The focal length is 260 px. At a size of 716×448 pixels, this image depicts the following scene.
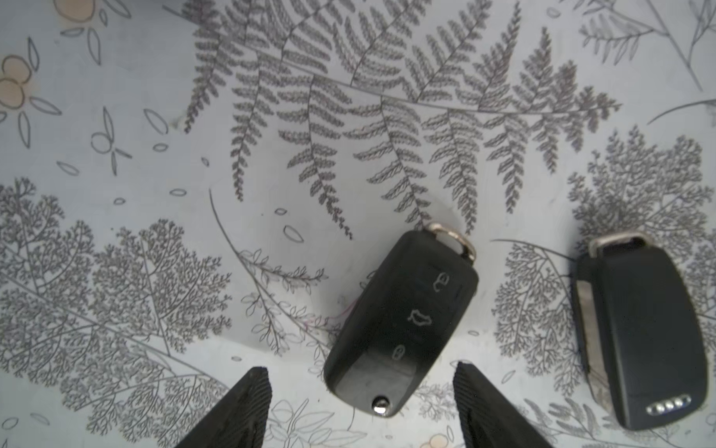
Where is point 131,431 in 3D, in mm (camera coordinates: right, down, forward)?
(-95, 81, 109)

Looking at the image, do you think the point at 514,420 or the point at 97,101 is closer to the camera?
the point at 514,420

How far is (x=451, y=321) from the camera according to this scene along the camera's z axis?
0.288ft

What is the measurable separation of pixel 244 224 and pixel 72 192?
6.2 cm

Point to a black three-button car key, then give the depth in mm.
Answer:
[401, 319], 87 mm

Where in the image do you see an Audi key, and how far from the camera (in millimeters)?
[643,331], 90 millimeters

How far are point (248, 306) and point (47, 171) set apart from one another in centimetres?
8.3

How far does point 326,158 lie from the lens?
0.096 m

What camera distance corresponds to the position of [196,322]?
10.3cm

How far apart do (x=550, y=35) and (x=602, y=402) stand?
5.39 inches

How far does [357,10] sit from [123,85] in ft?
0.274

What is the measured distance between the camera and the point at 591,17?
9.1 cm

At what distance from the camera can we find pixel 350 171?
96 millimetres

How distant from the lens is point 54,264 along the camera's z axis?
0.098m

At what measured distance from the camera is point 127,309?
0.332 feet

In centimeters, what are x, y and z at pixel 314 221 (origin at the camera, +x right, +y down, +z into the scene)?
(-1.6, -0.1, 9.9)

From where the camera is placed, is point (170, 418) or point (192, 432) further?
point (170, 418)

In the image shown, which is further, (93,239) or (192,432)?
(93,239)

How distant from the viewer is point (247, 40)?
0.293 feet
